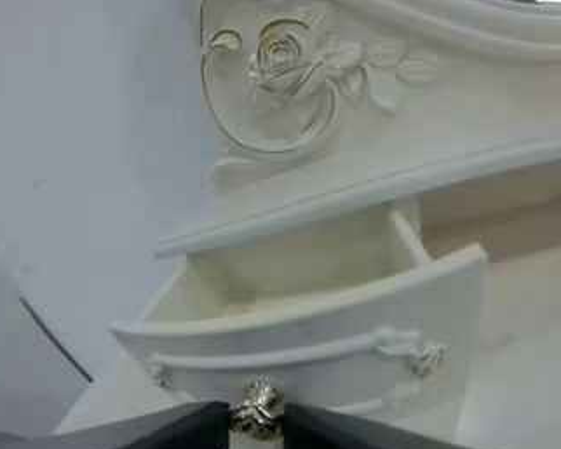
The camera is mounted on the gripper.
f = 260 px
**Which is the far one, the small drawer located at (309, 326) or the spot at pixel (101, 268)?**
The spot at pixel (101, 268)

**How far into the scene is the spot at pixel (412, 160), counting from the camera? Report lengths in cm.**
About 13.2 cm

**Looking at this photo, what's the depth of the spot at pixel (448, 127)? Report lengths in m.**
About 0.219 m

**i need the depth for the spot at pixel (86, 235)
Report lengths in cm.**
About 40.8 cm

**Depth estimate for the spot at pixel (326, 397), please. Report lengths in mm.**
About 97 mm

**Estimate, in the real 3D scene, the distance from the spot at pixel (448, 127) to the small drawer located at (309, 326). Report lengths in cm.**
About 22.9 cm

